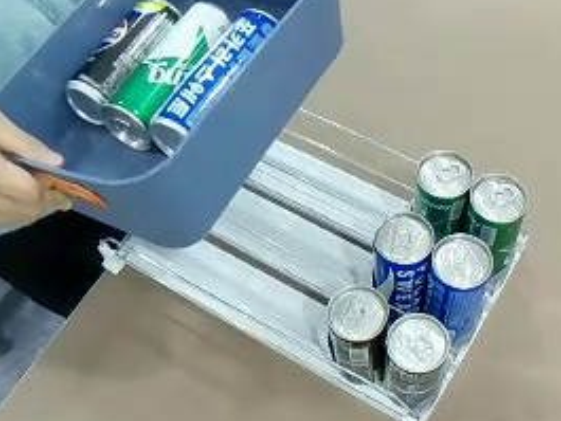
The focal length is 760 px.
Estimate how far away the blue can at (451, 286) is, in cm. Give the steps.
Actual size ≈ 4.6 cm
Edge pixels: (431, 284), (485, 291)
Size in pixels = √((485 - 431)² + (291 - 284)²) = 54 px
Distance = focal length · actual size / size in pixels = 760 · 4.6 / 54 = 64.7 cm
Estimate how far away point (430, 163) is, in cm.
66.4
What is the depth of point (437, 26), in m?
0.926
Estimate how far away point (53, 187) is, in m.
0.553
